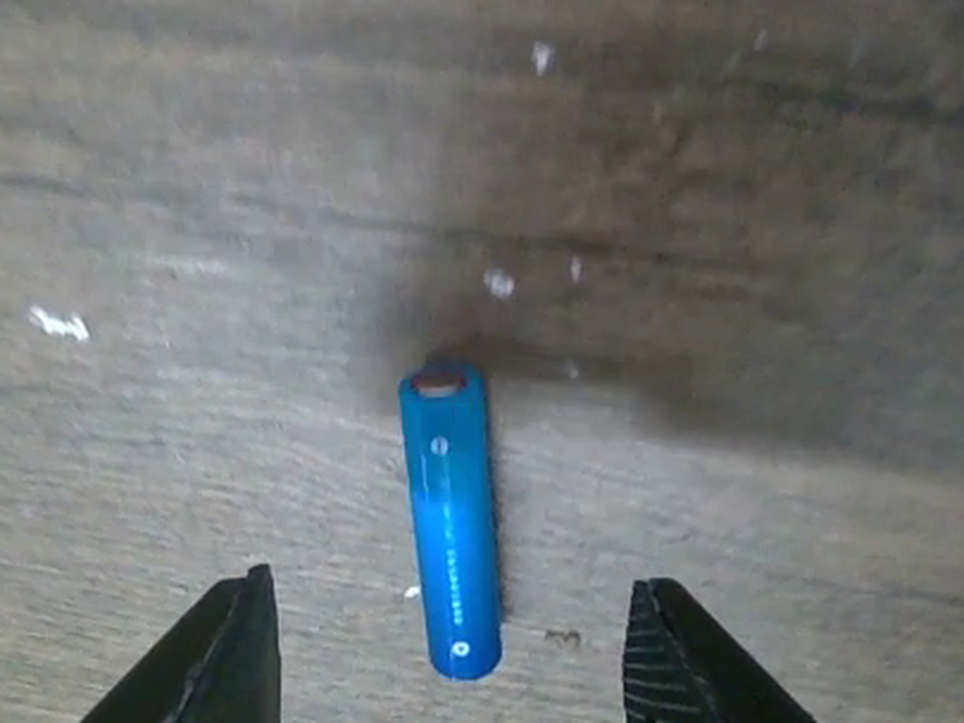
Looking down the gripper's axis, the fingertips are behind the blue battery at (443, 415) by 2.1 centimetres.
